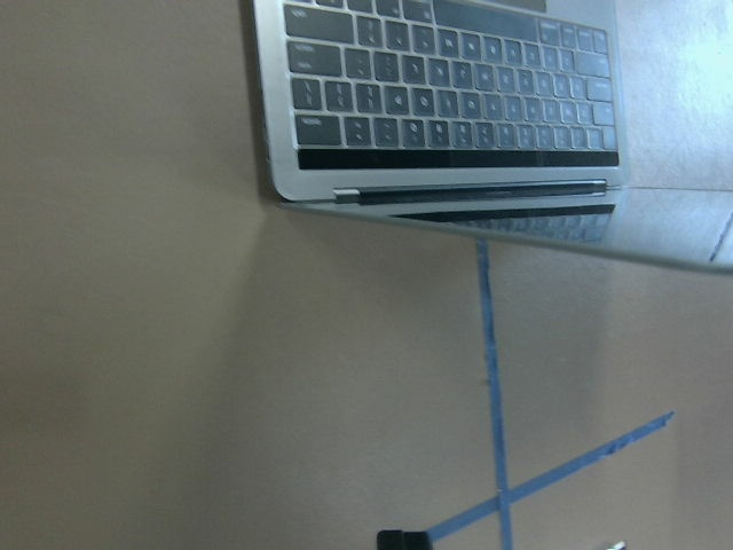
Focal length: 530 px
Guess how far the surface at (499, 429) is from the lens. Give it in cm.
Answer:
35.8 cm.
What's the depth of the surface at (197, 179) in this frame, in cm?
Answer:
25.3 cm.
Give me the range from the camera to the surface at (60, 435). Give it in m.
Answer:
0.221 m.
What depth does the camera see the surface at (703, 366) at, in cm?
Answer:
50.4 cm.
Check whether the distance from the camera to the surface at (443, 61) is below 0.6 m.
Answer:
Yes.
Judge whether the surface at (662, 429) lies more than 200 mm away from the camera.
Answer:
Yes.
